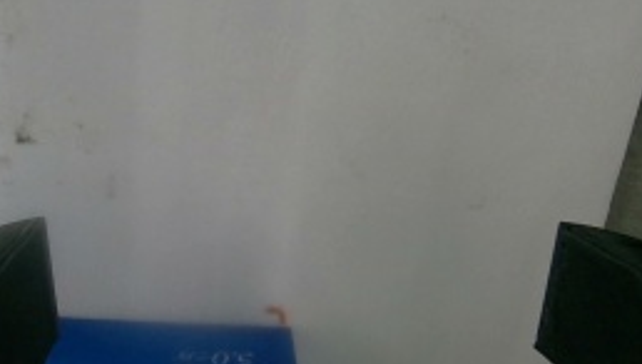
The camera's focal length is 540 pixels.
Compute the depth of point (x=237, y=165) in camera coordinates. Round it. About 9 in
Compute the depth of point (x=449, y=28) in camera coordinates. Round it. About 9 in
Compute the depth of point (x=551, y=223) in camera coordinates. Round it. About 10 in
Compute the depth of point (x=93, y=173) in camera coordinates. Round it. About 9 in
